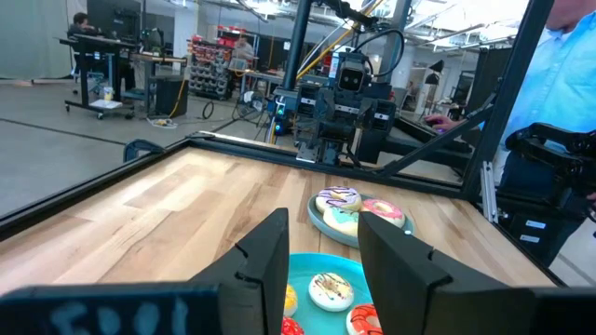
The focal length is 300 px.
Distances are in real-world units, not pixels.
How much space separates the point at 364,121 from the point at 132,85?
4.375 metres

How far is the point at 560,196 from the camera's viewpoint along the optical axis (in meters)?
0.761

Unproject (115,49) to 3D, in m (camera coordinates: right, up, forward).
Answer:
(-2.257, 1.479, 3.627)

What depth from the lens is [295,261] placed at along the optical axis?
36.5 cm

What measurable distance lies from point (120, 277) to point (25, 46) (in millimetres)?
5370

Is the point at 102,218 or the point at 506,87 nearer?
the point at 102,218

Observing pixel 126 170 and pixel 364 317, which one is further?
pixel 126 170

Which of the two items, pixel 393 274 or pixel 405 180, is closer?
pixel 393 274

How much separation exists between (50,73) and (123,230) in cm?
521.7

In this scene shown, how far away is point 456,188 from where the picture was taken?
78.3cm

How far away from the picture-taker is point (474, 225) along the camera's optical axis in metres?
0.591

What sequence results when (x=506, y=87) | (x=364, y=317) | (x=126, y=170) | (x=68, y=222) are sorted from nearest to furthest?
(x=364, y=317), (x=68, y=222), (x=126, y=170), (x=506, y=87)

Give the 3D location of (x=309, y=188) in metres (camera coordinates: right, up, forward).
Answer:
(0.019, -0.036, 0.645)

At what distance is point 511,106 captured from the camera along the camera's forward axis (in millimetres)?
691

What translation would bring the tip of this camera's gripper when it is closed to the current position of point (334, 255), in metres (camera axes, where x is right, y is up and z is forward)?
(0.037, -0.098, 0.311)

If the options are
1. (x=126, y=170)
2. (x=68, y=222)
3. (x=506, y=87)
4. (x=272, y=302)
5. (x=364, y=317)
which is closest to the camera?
(x=272, y=302)

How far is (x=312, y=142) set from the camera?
0.741m

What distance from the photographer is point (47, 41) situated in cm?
406.1

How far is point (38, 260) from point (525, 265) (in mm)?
655

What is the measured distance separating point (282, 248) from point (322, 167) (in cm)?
67.3

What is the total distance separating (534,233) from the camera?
795mm

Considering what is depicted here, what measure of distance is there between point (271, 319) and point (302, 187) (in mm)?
573

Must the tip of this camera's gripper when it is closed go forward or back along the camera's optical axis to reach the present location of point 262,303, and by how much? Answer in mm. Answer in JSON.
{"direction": "back", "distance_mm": 50}

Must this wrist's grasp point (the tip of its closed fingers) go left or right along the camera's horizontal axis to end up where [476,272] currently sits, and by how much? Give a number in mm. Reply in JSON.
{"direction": "right", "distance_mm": 28}

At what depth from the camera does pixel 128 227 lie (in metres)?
0.399

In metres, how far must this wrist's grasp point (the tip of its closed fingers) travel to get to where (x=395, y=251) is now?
0.035

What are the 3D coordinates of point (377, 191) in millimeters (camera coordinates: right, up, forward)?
(176, -45, 691)
